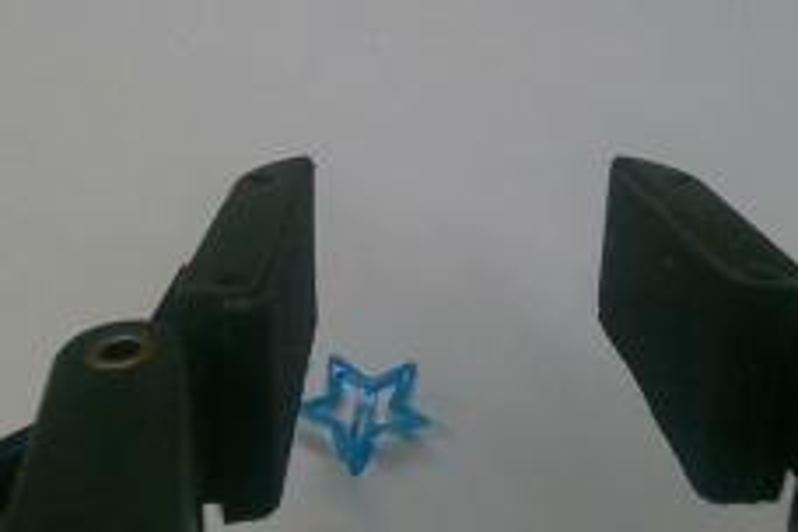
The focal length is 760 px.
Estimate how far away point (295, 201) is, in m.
0.092
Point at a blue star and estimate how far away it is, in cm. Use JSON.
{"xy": [355, 435], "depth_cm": 17.1}
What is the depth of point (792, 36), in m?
0.237
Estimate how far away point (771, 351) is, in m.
0.071
